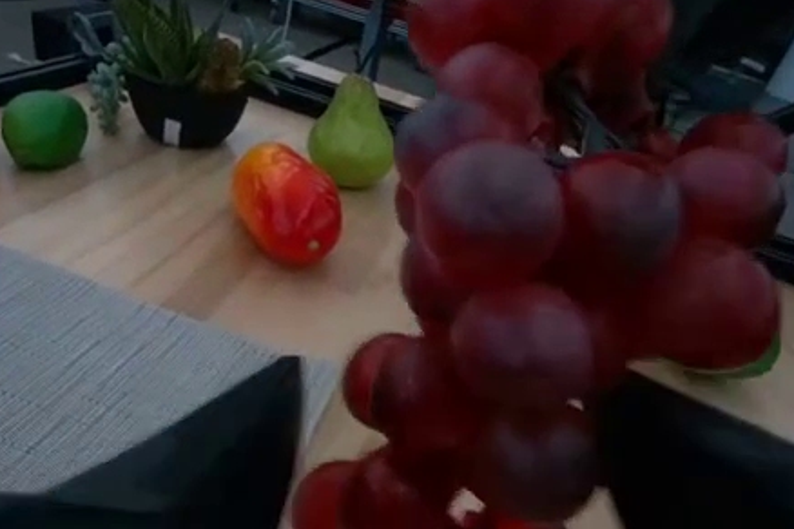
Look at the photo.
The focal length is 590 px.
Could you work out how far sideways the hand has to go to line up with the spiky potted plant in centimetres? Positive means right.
-17

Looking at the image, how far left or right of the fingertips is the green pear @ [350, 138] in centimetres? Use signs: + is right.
-5

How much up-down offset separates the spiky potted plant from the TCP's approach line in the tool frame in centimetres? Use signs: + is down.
-6

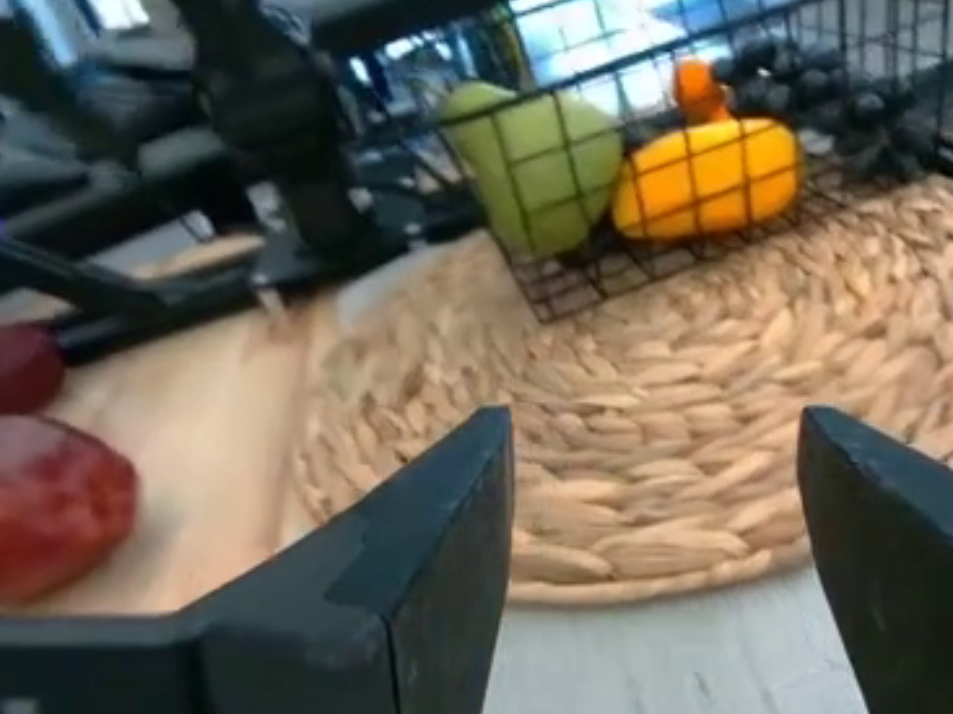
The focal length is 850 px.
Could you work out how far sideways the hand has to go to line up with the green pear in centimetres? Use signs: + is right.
-3

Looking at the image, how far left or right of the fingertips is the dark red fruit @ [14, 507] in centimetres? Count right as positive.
-24

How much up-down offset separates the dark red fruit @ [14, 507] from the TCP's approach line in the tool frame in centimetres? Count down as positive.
+14

